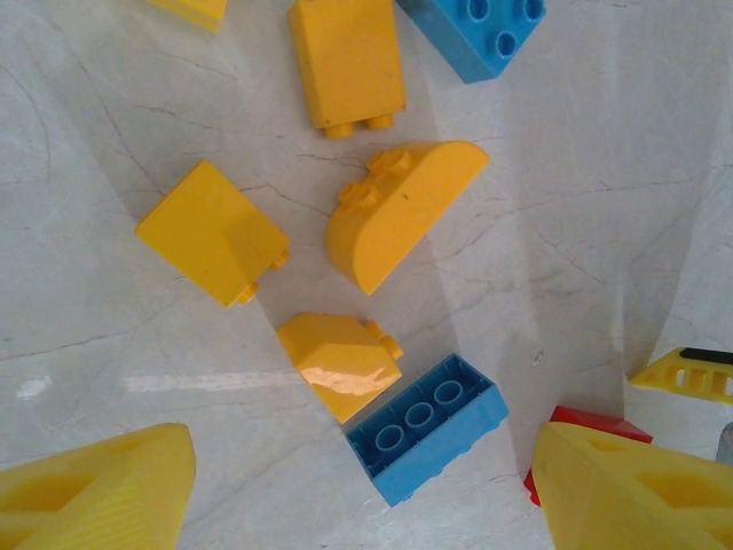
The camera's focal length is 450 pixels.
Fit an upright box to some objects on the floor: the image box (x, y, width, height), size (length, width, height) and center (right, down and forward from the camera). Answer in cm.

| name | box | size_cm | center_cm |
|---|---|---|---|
| yellow toy brick | [326, 142, 163, 152] | [6.1, 2.4, 3.2] | [0.8, -2.8, 16.1] |
| yellow toy brick | [277, 313, 126, 110] | [3.3, 3.3, 3.2] | [-1.0, 2.7, 17.0] |
| blue toy brick | [347, 354, 162, 152] | [6.3, 1.8, 3.2] | [2.6, 6.4, 19.6] |

